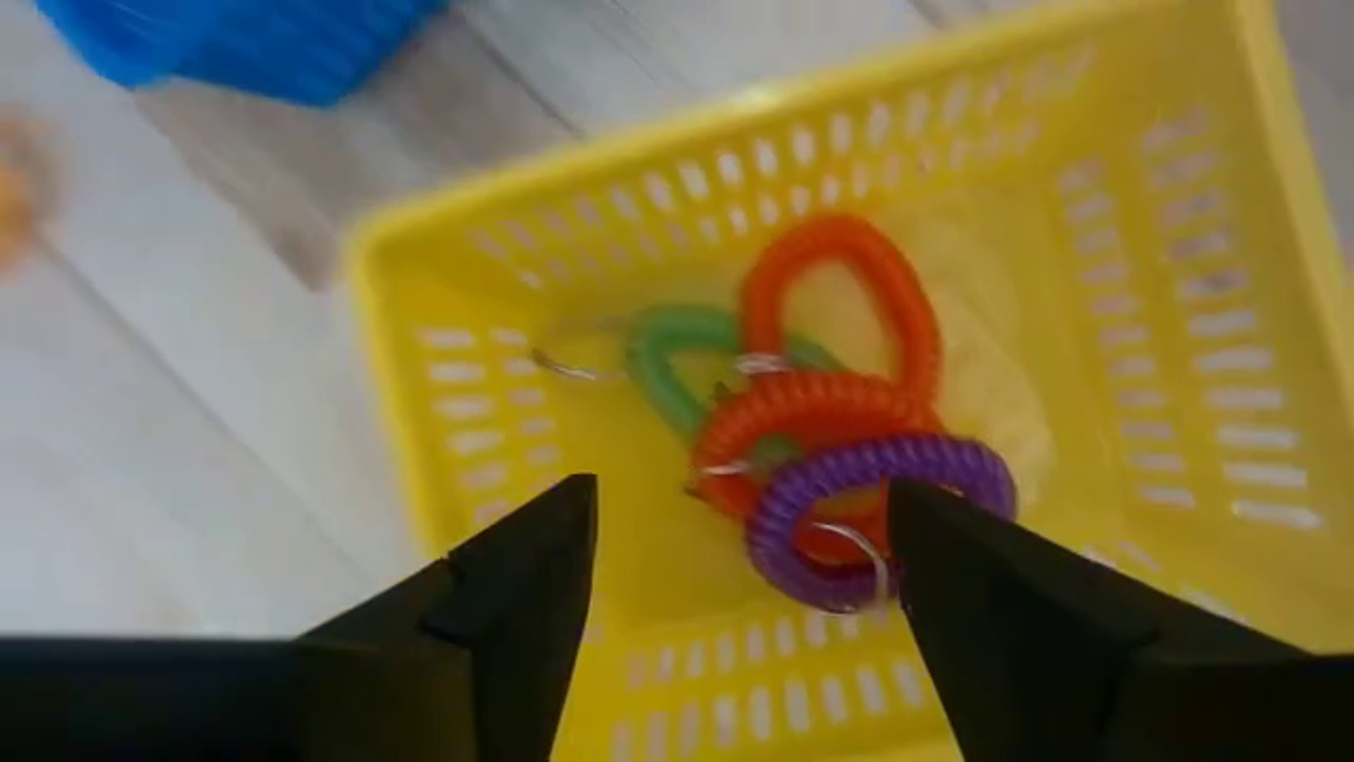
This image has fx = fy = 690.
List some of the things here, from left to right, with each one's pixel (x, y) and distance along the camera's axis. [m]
green coil wristband: [656, 333]; 0.161 m
orange coil wristband: [819, 409]; 0.137 m
orange coil wristband: [879, 265]; 0.152 m
purple coil wristband: [972, 468]; 0.129 m
yellow plastic basket: [1113, 216]; 0.140 m

